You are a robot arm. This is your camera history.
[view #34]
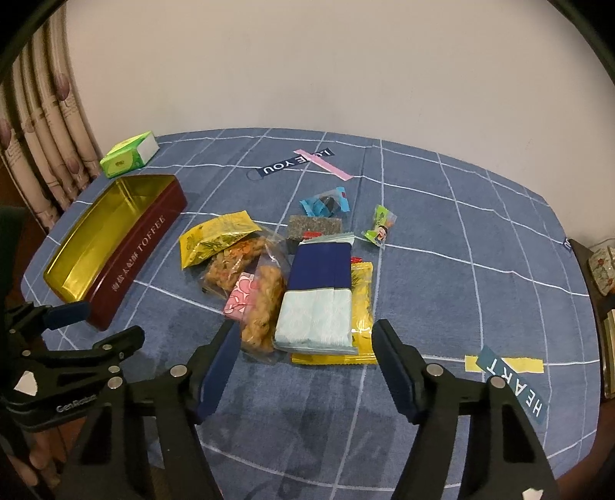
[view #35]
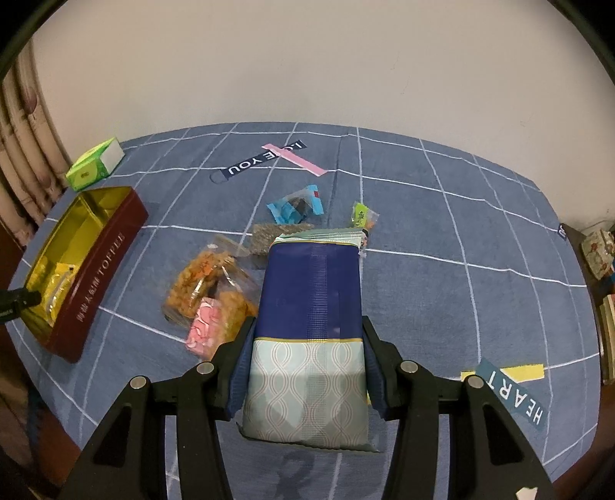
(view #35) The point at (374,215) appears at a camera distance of 25.8 cm.
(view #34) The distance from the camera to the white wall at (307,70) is 35.8 cm.
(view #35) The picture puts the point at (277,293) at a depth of 11.6 cm.
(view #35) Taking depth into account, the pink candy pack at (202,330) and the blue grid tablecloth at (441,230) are 27.3 cm apart.
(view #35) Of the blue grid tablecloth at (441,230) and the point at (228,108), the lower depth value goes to the blue grid tablecloth at (441,230).
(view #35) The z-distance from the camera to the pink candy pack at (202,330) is 16.4 cm.
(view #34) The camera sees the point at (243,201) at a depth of 31.7 cm.
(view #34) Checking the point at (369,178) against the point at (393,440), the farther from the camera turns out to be the point at (369,178).
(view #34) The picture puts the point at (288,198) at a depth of 31.8 cm.
